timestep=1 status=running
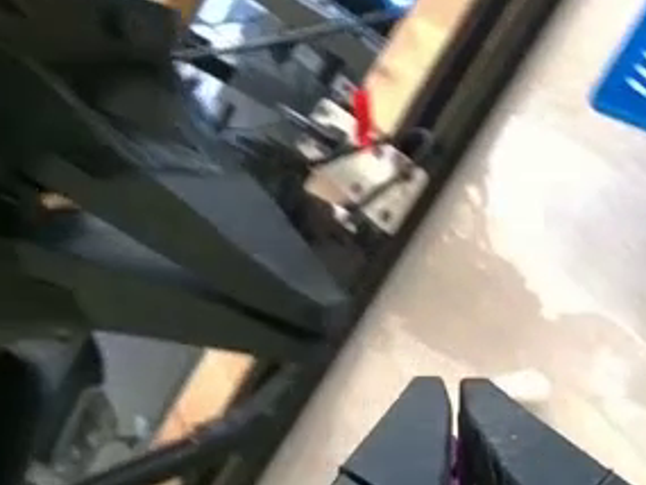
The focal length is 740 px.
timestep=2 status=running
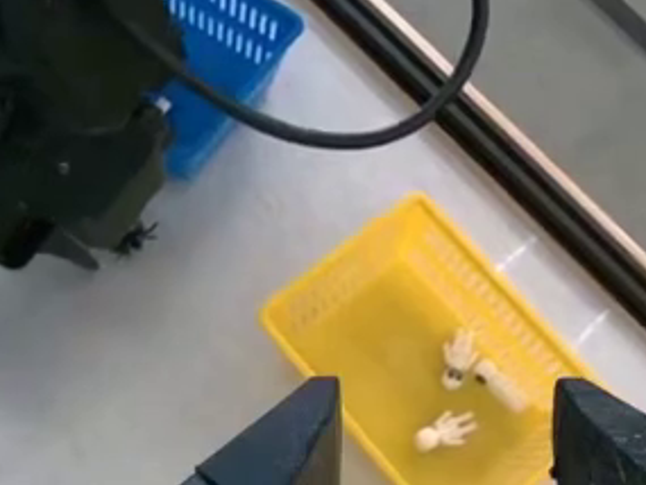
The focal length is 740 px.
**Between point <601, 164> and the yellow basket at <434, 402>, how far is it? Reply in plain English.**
Straight line: 50.1 inches.

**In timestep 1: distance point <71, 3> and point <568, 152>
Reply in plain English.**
It's about 13.7 inches.

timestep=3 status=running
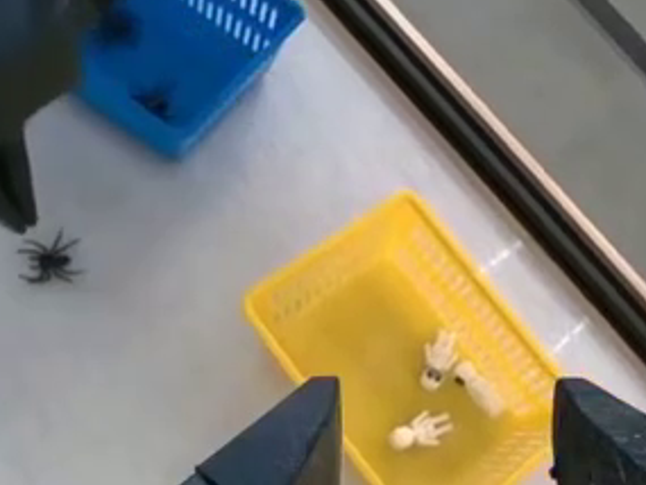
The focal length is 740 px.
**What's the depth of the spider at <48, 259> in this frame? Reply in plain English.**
16.1 inches, roughly.

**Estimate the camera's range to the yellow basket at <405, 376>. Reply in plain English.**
16.0 inches.

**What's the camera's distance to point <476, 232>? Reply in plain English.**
18.0 inches, roughly.

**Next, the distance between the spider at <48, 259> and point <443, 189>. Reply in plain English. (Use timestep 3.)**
approx 9.2 inches

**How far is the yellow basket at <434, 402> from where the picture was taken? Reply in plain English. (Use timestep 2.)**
The camera is 15.8 inches from the yellow basket at <434, 402>.

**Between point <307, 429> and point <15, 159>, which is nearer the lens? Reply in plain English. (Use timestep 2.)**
That's point <307, 429>.

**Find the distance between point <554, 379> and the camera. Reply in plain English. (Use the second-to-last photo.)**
Close to 15.0 inches.

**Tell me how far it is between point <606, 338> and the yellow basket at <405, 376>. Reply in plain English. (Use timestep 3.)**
Roughly 5.3 inches.

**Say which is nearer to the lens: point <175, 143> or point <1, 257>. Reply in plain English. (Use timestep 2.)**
Point <1, 257> sits closer.

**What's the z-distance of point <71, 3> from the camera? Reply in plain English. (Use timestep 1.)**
Close to 5.2 inches.

